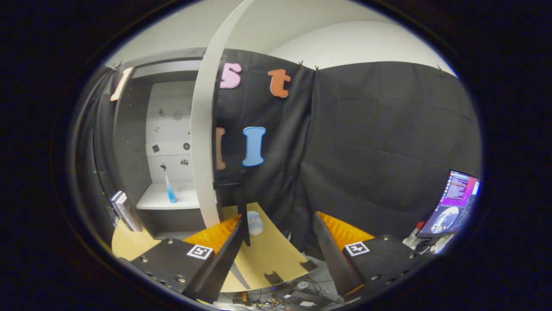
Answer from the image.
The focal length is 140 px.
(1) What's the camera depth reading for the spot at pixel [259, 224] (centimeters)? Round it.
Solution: 81 cm
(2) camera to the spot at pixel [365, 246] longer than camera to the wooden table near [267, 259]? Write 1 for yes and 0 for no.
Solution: 0
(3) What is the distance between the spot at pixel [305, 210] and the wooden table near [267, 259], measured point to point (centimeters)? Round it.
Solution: 90 cm
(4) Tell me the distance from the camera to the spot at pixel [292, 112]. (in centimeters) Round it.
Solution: 108 cm
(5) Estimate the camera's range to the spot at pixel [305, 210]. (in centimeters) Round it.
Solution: 135 cm
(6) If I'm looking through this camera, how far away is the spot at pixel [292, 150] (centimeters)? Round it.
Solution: 122 cm
